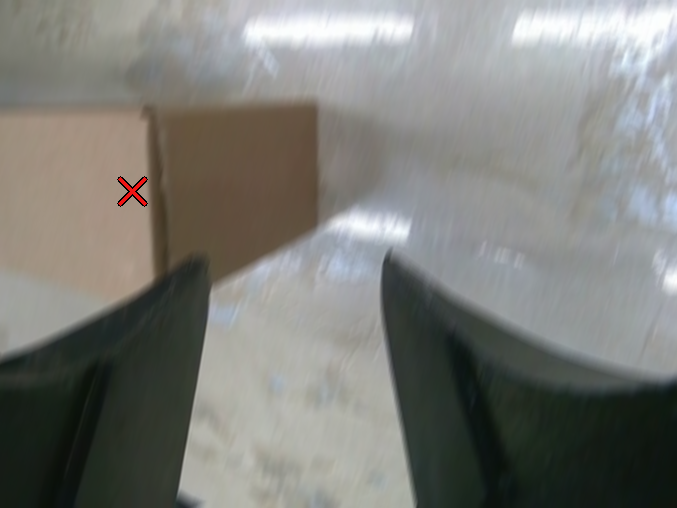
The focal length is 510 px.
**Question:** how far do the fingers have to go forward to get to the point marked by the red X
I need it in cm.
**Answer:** 1.6 centimeters.

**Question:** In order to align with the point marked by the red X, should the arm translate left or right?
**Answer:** Left.

